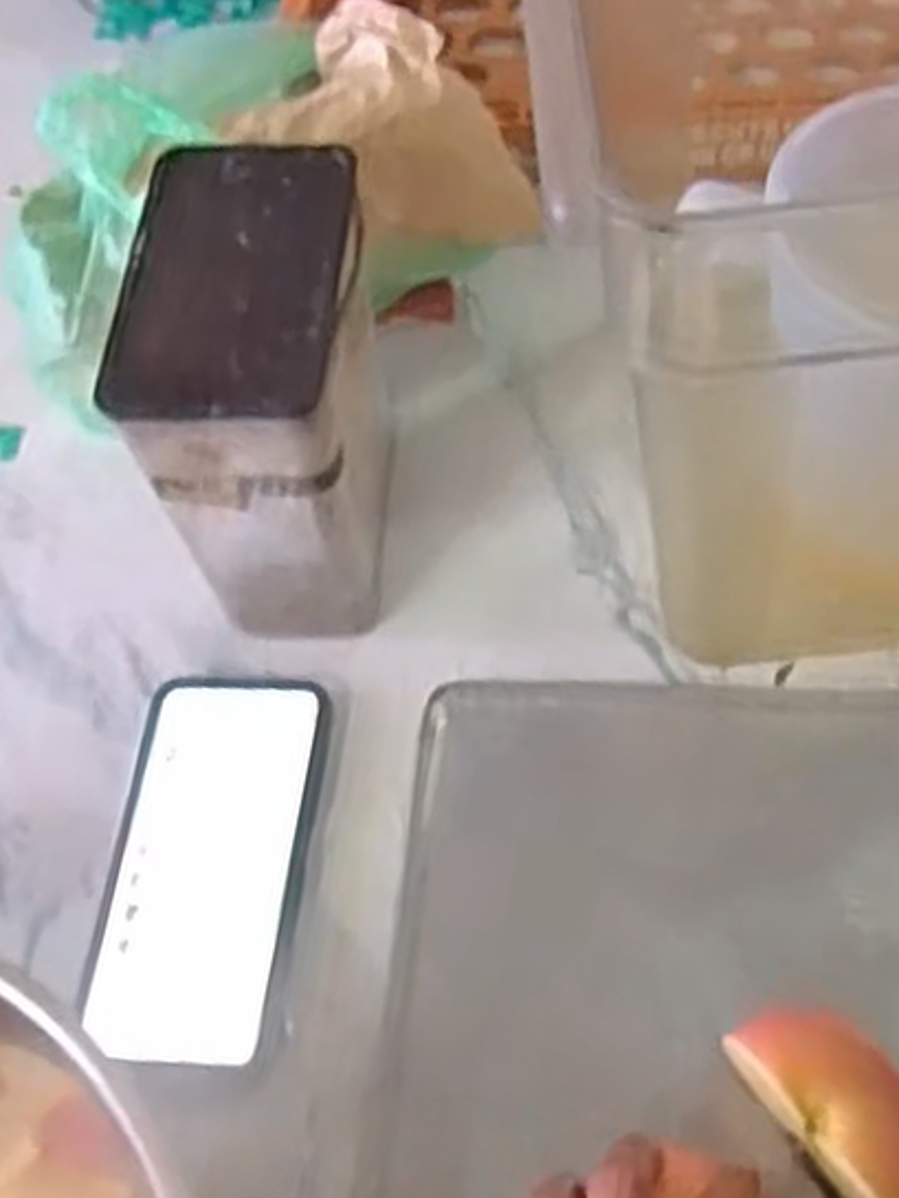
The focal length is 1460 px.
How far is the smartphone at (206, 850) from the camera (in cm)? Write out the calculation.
Opposite edges: (251, 680), (164, 1066)
Physical span parallel to the image plane ≈ 16.5 cm
Apparent span = sqrt((251 - 164)^2 + (1066 - 680)^2) = 396 px
Depth = focal length * physical span / apparent span = 1460 * 16.5 / 396 = 60.8 cm
